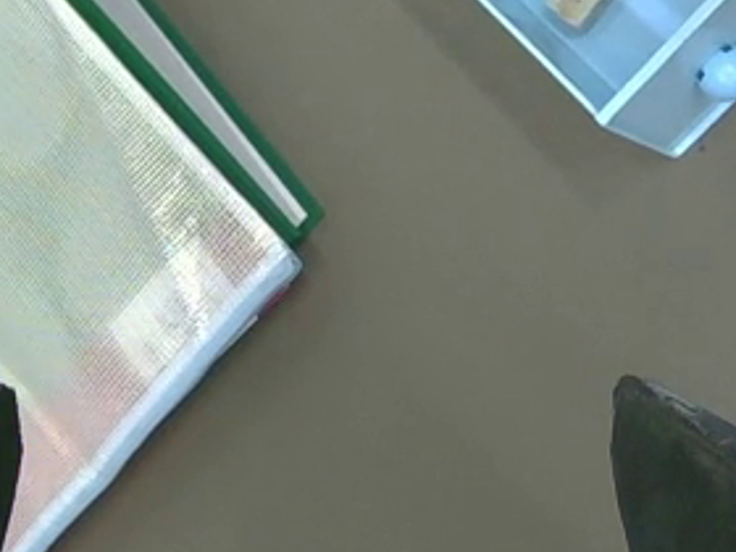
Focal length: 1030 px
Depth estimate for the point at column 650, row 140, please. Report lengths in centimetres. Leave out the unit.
38.0
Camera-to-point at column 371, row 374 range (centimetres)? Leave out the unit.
46.7
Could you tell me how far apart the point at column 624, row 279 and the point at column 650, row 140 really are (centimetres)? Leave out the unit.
5.9
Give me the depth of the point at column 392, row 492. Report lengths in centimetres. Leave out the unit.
45.5
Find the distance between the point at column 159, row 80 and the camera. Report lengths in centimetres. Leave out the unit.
49.8
